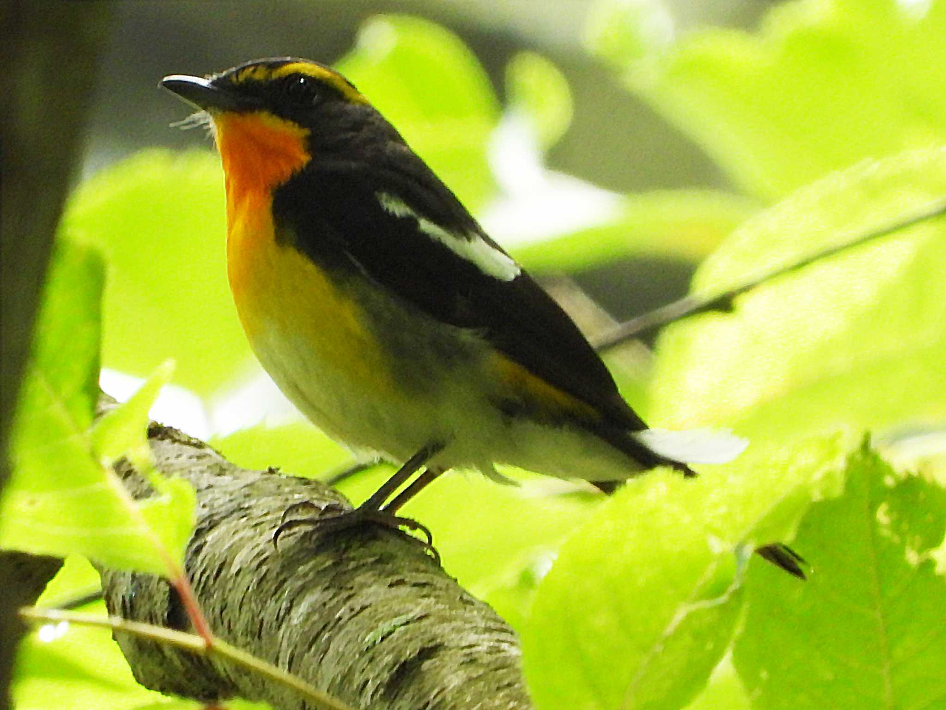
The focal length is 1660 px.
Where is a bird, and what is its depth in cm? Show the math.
Position in the image: (402, 303)
Edges: (170, 76), (795, 573)
Span in pixels = sqrt((795 - 170)^2 + (573 - 76)^2) = 799 px
Physical span ≈ 12.3 cm
Depth = focal length * physical span / span in pixels = 1660 * 12.3 / 799 = 25.6 cm
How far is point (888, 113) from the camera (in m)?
0.212
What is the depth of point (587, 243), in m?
0.215
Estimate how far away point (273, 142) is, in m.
0.275
